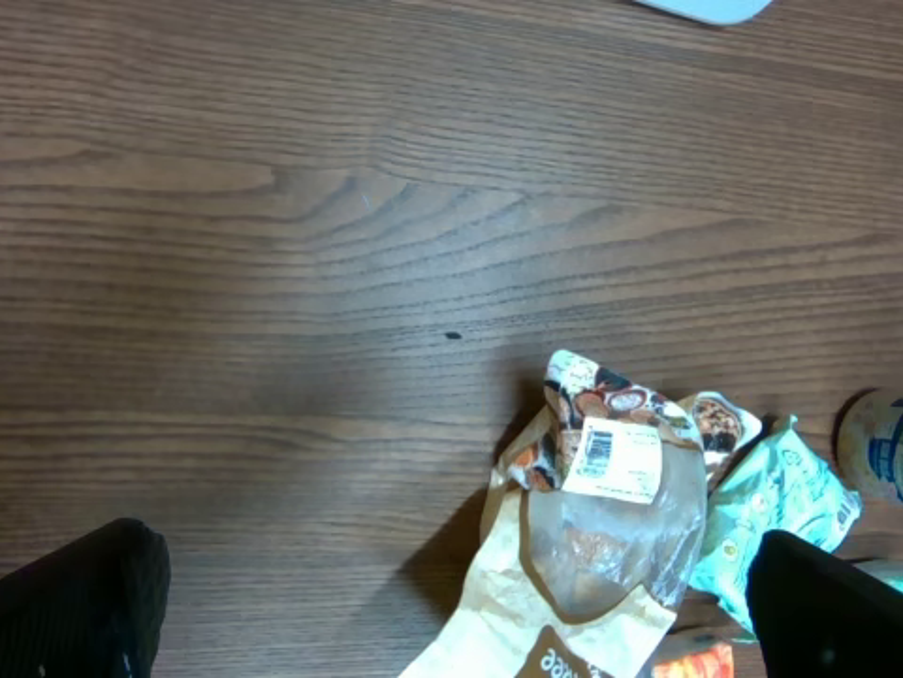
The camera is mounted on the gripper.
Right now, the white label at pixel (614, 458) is 0.211 meters from the gripper tips.
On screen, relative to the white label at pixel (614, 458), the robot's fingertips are lower.
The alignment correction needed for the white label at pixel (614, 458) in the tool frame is 0.077 meters right and 0.106 meters down.
